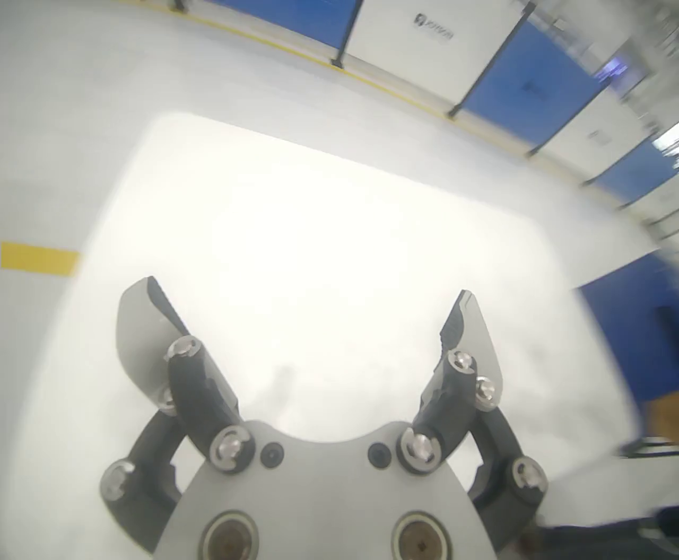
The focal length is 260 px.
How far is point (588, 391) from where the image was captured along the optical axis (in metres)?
0.469

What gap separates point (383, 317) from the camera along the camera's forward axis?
1.232 feet

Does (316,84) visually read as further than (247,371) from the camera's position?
Yes

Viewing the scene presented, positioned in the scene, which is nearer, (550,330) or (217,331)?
(217,331)

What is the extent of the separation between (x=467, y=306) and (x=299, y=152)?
0.486m

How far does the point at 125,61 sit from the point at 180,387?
7.784 ft

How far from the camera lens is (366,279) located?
0.400 meters

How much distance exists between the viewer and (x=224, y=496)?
5.2 cm

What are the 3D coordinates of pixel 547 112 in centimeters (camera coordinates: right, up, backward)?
(260.4, 199.6, -281.0)

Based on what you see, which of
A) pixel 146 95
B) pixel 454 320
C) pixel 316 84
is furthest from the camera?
pixel 316 84

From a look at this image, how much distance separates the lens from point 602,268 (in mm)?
2542

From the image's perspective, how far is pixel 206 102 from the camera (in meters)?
1.529

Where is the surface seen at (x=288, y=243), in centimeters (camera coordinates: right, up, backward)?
(-6.2, 5.5, -37.9)

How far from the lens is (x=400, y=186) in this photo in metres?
0.570

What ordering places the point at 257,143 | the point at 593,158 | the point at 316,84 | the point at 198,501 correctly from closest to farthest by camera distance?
the point at 198,501
the point at 257,143
the point at 316,84
the point at 593,158

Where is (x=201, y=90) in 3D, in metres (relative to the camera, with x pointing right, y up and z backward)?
(-0.829, 1.220, -1.566)

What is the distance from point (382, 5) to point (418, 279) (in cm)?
292.9

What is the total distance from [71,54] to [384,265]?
236.6 centimetres

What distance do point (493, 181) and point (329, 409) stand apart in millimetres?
2947

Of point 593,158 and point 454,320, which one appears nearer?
point 454,320

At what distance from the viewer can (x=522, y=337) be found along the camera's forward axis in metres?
0.470

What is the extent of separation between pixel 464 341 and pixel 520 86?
3.867 m

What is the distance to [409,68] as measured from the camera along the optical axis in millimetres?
2513
